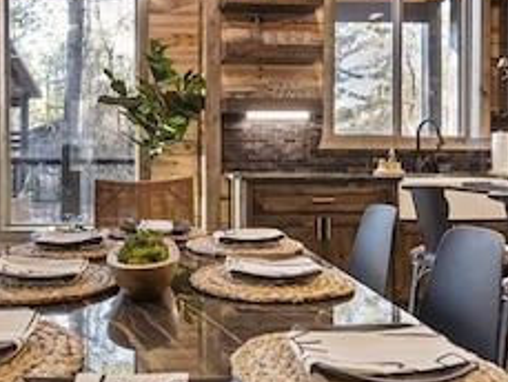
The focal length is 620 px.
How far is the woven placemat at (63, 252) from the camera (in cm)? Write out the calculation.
Edges: (4, 252), (108, 251)
Real size ≈ 32.3 cm
Apparent size = √((108 − 4)² + (252 − 251)²) = 104 px
Depth = focal length × real size ÷ apparent size = 620 × 32.3 ÷ 104 = 192.6 cm
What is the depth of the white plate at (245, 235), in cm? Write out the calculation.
Edges: (215, 236), (284, 235)
Real size ≈ 22.4 cm
Apparent size = √((284 − 215)² + (236 − 235)²) = 69 px
Depth = focal length × real size ÷ apparent size = 620 × 22.4 ÷ 69 = 201.3 cm
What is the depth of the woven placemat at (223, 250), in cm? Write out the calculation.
Edges: (183, 245), (303, 245)
Real size ≈ 37.4 cm
Apparent size = 303 − 183 = 120 px
Depth = focal length × real size ÷ apparent size = 620 × 37.4 ÷ 120 = 193.2 cm
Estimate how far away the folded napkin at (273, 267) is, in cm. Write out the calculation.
Edges: (225, 269), (322, 268)
Real size ≈ 22.7 cm
Apparent size = √((322 − 225)² + (269 − 268)²) = 97 px
Depth = focal length × real size ÷ apparent size = 620 × 22.7 ÷ 97 = 145.1 cm
